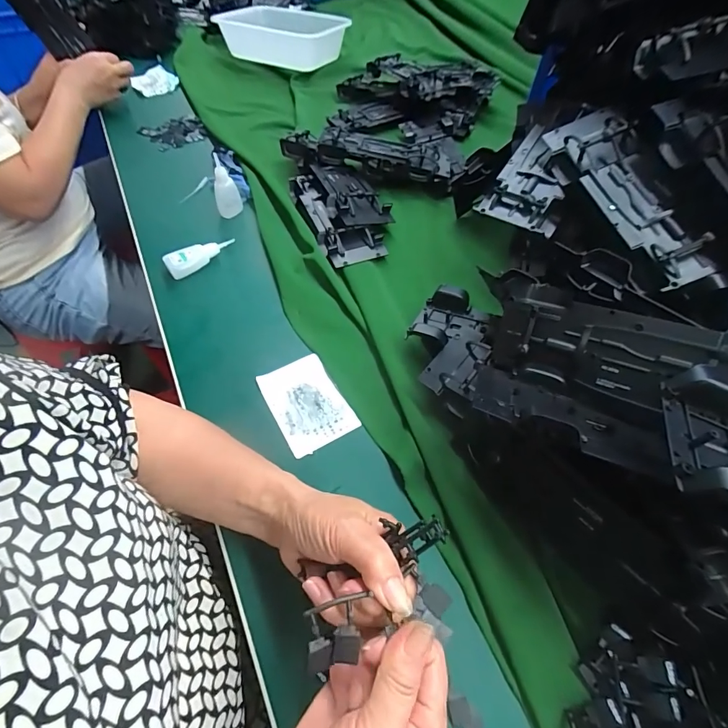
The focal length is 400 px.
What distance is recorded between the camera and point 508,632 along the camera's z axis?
0.946ft

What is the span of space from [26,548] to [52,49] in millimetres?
878

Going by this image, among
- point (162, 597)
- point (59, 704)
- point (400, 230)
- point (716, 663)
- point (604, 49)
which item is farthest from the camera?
point (400, 230)

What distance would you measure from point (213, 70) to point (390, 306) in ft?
2.27

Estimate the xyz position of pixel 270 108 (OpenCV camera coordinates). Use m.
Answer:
(-0.170, -0.465, 0.726)

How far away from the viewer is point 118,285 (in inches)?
28.51

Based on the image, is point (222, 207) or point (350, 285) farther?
point (222, 207)

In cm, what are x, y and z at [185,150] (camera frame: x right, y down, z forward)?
(-29.6, -35.3, 65.9)

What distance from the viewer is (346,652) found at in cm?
21.0

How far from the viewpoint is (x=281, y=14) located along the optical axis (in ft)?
2.84

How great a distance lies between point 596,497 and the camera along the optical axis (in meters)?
0.26

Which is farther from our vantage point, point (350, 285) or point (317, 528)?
point (350, 285)

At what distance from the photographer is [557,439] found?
0.839 feet

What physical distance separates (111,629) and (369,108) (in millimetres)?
782

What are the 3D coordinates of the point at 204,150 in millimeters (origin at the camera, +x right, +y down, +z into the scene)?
(-264, -353, 659)

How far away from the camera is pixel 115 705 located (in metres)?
0.19

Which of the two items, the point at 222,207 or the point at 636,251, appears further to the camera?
the point at 222,207

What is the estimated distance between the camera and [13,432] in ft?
0.64

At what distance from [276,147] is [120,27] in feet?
1.75

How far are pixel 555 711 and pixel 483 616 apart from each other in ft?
0.21

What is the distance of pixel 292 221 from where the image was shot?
53.9 cm

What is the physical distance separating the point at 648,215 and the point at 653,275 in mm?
53

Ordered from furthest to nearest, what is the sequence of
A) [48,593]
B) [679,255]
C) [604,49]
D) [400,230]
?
[400,230] > [604,49] > [679,255] > [48,593]
